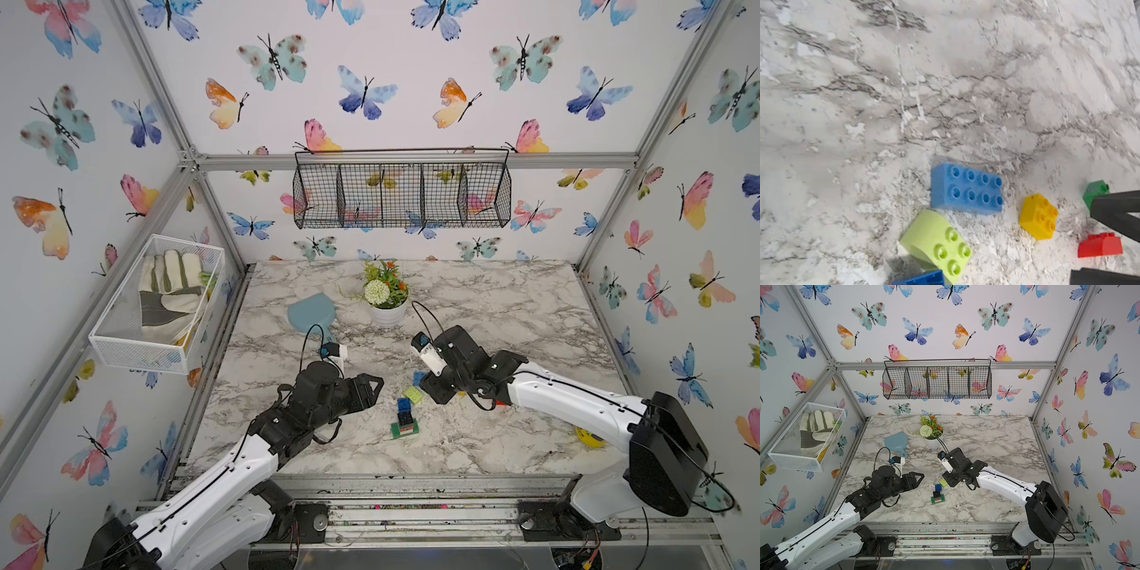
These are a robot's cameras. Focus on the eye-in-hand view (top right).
Input: What is the depth value of the lime brick near (935, 244)?
A. 0.41 m
B. 0.26 m
Output: B
Input: Determine whether the long blue brick near (967, 189) is narrower than 0.08 m.
A. No
B. Yes
Output: B
Input: Range to the long blue brick near (967, 189)?
A. 0.06 m
B. 0.13 m
C. 0.63 m
D. 0.29 m
Output: D
